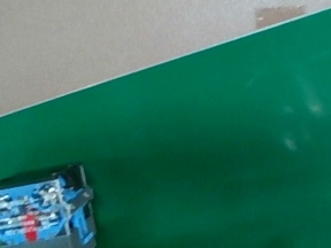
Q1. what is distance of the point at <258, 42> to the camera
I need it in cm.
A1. Estimated at 18.3 centimeters.

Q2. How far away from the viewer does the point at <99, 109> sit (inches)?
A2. That's 7.9 inches.

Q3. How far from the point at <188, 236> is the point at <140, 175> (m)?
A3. That's roughly 0.035 meters.

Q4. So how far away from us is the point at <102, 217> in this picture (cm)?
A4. Approximately 20.8 centimeters.

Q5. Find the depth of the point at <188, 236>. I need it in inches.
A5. 8.0 inches or so.

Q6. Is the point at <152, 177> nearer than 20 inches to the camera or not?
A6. yes

